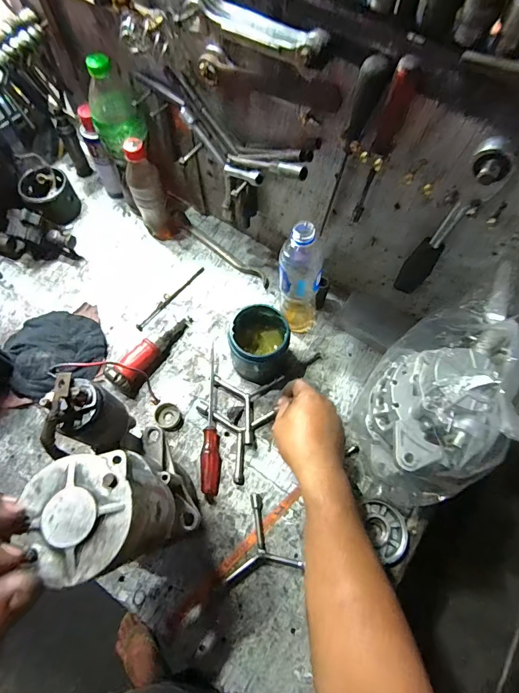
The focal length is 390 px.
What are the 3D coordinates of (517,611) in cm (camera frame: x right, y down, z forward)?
(79.4, 81.5, 120.3)

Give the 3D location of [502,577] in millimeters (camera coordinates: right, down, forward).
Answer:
(829, 786, 1329)

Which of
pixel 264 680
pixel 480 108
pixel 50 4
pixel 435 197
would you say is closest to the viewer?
pixel 480 108

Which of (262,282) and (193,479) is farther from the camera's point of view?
(262,282)

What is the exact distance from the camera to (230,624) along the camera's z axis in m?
0.500

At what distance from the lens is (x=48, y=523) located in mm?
251

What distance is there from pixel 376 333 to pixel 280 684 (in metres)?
0.498

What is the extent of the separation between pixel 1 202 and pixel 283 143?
543 millimetres

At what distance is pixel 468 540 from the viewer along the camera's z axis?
1577 millimetres

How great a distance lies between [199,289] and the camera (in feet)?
2.291

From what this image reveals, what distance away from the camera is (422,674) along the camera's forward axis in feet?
1.117

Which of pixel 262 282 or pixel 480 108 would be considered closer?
pixel 480 108

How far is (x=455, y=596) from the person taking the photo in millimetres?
1469

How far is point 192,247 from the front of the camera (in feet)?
2.410

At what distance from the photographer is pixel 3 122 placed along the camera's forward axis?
68.0 cm

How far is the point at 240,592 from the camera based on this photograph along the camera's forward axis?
20.31 inches

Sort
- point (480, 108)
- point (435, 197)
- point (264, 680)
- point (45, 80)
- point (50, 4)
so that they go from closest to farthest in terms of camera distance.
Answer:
point (480, 108) < point (435, 197) < point (264, 680) < point (50, 4) < point (45, 80)

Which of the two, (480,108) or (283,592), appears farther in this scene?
(283,592)

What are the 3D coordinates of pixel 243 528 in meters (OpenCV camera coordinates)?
(-0.022, 0.255, 0.546)

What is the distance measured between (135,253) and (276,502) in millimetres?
505

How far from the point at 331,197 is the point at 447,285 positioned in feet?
0.652

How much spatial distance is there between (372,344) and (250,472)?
291mm

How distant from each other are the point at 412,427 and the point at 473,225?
24.1 cm
